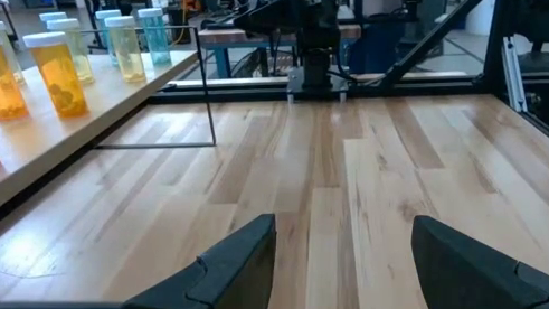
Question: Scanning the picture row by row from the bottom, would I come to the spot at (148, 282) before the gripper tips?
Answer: Yes.

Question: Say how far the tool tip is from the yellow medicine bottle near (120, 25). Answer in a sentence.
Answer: The separation between the fingertips and the yellow medicine bottle near (120, 25) measures 37.0 cm.

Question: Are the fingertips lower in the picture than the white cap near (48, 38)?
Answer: Yes.

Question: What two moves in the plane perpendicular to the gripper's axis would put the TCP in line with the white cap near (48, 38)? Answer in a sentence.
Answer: To center the white cap near (48, 38) on the tool axis, the gripper moves 20.2 cm left and 5.6 cm up.

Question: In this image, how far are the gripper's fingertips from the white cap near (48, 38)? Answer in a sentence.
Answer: The separation between the fingertips and the white cap near (48, 38) measures 27.2 cm.

